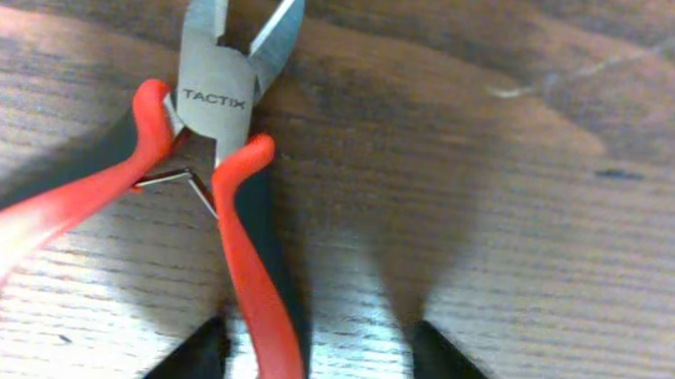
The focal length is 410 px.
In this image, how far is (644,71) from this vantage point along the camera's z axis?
0.270 feet

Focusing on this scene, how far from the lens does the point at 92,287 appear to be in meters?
0.091

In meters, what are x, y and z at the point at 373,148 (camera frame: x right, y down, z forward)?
(0.007, -0.008, 0.084)

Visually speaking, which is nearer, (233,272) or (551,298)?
(233,272)

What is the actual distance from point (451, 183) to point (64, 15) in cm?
8.3

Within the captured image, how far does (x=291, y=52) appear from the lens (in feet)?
0.252

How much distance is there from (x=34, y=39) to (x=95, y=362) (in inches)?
3.00

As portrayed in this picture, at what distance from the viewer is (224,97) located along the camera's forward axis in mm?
71

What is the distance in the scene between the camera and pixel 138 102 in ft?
0.229

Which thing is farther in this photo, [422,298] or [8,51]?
[422,298]

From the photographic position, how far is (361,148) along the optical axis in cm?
8.4

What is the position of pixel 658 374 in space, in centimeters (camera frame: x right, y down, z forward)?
(8.5, 4.9, 10.8)

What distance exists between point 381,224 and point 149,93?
53mm

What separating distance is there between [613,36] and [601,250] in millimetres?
47

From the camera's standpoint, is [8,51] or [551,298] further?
[551,298]

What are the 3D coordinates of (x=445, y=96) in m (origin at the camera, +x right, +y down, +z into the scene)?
(0.021, -0.019, 0.081)

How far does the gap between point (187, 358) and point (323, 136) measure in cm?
4.9

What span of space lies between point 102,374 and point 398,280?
79 mm

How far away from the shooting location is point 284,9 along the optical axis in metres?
0.073

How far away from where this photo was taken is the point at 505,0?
0.077 metres

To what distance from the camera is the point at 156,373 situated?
2.51 inches
